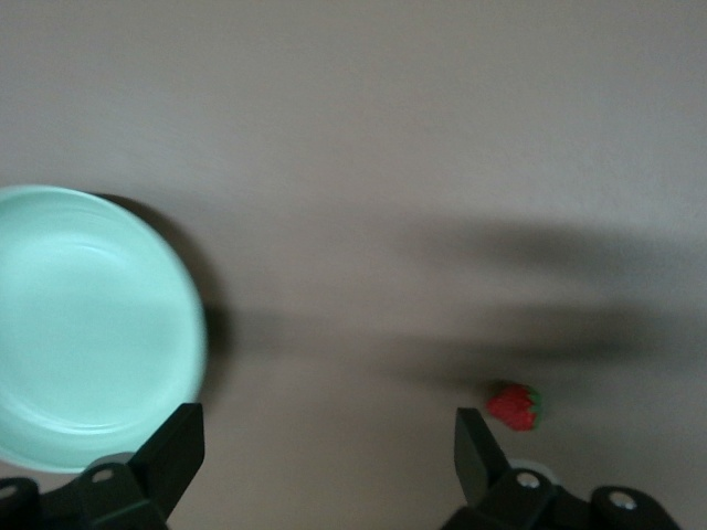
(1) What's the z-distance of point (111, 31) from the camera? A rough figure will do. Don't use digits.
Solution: two hundred eighty-two millimetres
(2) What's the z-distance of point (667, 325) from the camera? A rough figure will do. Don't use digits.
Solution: two hundred ninety-nine millimetres
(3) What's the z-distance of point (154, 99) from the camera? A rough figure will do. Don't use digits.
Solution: two hundred eighty-seven millimetres
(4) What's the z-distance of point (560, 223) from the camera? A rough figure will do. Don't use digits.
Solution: two hundred ninety-one millimetres
